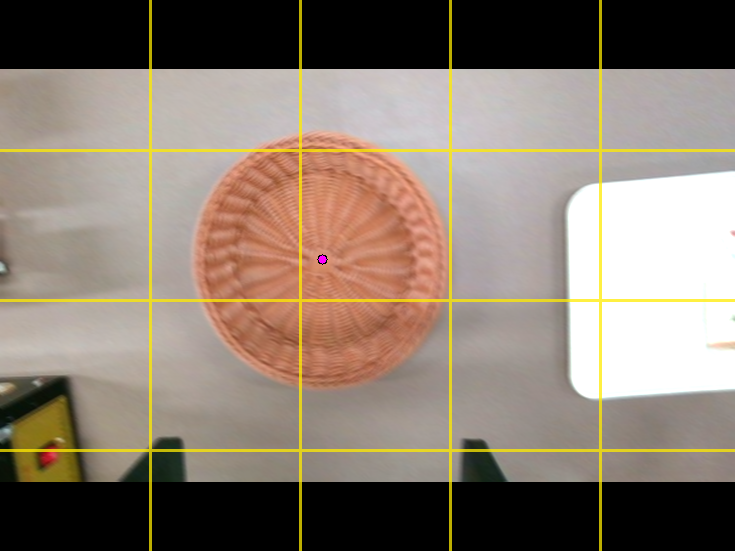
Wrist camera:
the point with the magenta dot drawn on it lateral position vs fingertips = Left by 3.4 cm.
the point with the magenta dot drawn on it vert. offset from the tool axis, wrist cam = Up by 2.7 cm.
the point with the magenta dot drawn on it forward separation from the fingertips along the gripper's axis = 42.7 cm.
